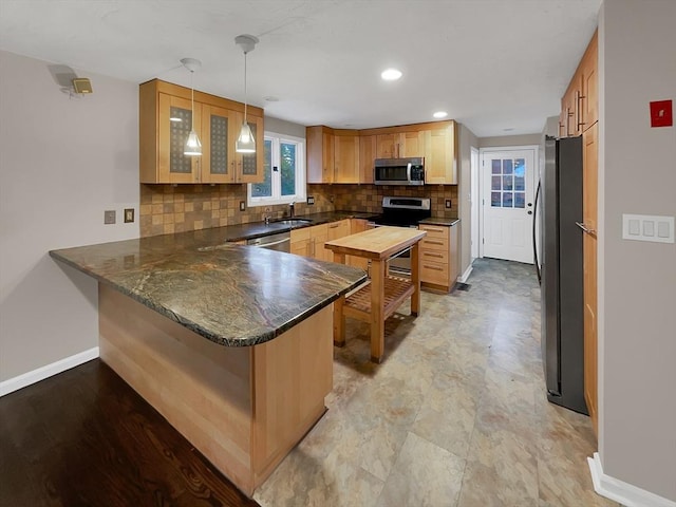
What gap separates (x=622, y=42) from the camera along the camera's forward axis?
1.34 metres

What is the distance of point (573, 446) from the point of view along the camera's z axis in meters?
1.74

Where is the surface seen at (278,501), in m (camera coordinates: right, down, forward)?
(-0.26, 1.09, 1.46)

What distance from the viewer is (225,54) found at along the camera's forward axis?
7.09ft

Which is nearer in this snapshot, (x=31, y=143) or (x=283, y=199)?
(x=31, y=143)

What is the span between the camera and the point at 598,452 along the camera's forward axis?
159cm

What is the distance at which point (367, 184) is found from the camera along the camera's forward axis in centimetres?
538

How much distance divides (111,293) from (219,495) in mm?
1699

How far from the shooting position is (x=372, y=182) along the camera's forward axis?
16.2 ft

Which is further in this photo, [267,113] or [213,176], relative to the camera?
[267,113]

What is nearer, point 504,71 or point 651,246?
point 651,246

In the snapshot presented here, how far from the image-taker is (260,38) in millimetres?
1941

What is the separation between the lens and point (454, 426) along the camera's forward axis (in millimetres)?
1908

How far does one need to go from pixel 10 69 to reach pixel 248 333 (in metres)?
2.55

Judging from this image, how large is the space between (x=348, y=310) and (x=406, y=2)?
211cm

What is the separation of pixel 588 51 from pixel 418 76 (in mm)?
1072

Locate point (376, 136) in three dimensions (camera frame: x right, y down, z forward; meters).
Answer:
(0.57, -1.72, 4.88)

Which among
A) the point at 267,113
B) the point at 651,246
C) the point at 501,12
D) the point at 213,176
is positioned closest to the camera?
the point at 651,246

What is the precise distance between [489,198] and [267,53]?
4.93 metres

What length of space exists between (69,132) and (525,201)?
19.6 ft

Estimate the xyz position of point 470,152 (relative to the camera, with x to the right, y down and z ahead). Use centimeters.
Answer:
(206, -157, 516)

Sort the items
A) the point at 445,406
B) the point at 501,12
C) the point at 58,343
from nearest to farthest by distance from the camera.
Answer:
the point at 501,12 < the point at 445,406 < the point at 58,343

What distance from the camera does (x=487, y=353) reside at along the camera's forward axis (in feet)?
9.01
